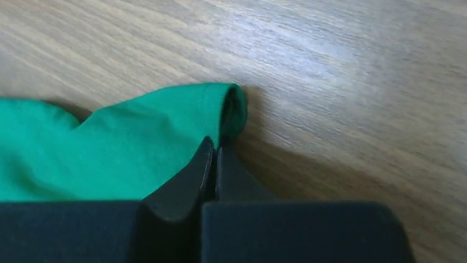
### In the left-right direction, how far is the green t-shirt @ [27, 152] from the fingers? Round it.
0.14 meters to the left

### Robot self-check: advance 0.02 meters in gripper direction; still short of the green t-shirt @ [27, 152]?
Yes

